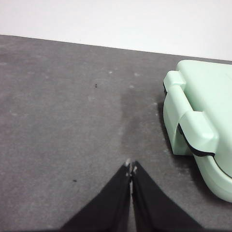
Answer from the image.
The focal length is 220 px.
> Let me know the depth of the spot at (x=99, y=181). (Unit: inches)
About 10.1 inches.
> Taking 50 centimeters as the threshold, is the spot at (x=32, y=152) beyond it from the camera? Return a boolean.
False
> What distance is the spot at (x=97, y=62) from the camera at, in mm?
About 573 millimeters.
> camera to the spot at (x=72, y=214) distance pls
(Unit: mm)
About 221 millimeters.
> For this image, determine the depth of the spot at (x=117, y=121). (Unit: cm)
About 36.0 centimeters.
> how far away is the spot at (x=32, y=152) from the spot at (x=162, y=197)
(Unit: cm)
About 23.9 centimeters.
